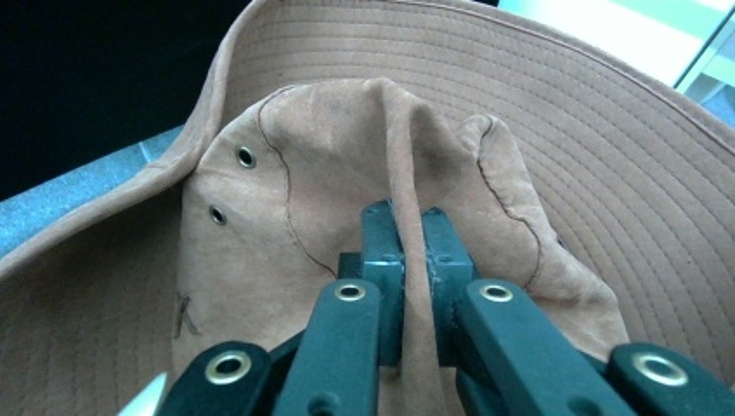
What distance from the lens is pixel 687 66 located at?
112.2cm

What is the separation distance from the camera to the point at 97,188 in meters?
1.191

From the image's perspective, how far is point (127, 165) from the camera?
48.73 inches

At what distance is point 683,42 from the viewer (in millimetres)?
1086

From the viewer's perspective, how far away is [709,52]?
3.547ft

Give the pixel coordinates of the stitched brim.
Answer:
(607, 130)

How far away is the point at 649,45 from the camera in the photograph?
1.142m

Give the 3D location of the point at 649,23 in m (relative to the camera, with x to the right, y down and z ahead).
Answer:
(0.834, -0.544, 1.104)

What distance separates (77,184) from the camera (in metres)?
1.179

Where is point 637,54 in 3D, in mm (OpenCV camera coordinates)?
(849, -481, 1174)

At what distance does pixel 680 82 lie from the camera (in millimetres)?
1167
